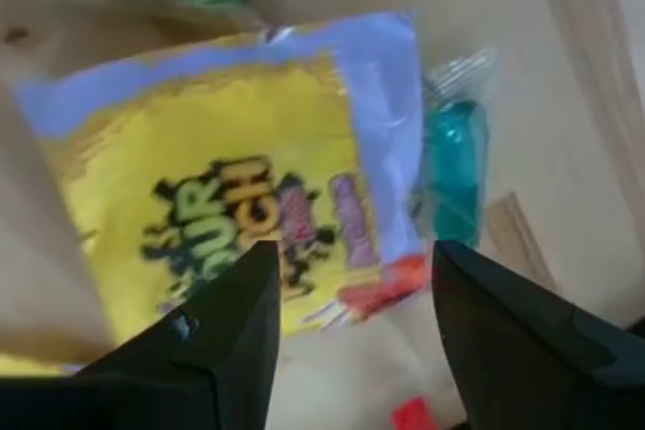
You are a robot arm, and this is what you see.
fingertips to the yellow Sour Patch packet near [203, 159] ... Left by 3.5 centimetres / up by 2.1 centimetres / forward by 0.9 centimetres.
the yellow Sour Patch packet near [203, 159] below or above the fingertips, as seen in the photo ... Above.
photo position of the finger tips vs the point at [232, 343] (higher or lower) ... Higher.
